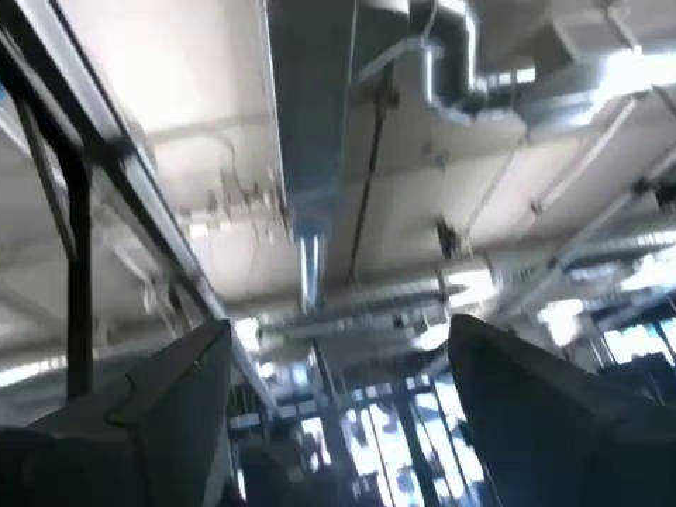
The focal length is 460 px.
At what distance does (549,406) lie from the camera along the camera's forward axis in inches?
2.86

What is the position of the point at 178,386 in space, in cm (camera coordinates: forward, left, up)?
(6.8, 2.5, -2.0)

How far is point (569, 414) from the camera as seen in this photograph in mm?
69

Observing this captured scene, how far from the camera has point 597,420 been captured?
64mm

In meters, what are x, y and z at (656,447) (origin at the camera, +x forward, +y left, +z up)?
(0.056, -0.037, -0.023)

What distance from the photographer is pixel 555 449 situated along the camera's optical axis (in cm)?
7.2

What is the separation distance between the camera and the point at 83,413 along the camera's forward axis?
0.189 ft

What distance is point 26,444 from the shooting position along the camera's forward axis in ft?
0.116

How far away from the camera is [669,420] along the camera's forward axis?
6.4cm

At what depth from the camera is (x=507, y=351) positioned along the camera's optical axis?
0.087m

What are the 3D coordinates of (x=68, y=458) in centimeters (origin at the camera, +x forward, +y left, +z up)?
(4.1, 2.6, -2.0)

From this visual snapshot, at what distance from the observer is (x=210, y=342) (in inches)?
3.33
